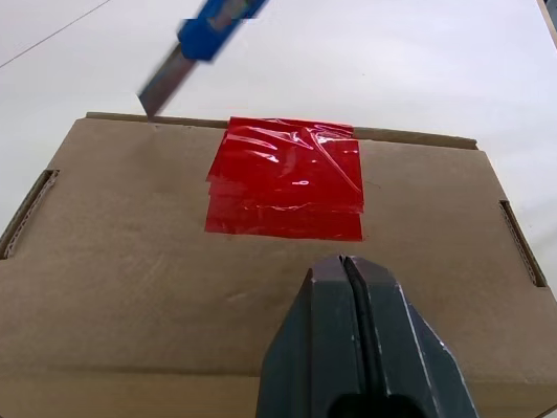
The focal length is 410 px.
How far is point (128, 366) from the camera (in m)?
0.091
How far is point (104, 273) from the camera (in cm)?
10.7
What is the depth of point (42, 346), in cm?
9.3
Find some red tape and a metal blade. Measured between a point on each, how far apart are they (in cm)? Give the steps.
Red tape: at (287, 178), depth: about 13.7 cm
Metal blade: at (160, 88), depth: about 15.4 cm
Difference in the image plane: about 6.1 cm
Depth difference = 15.4 - 13.7 = 1.7 cm
Total distance = sqrt(difference in the image plane^2 + depth difference^2) = sqrt(6.1^2 + 1.7^2) = 6.3 cm
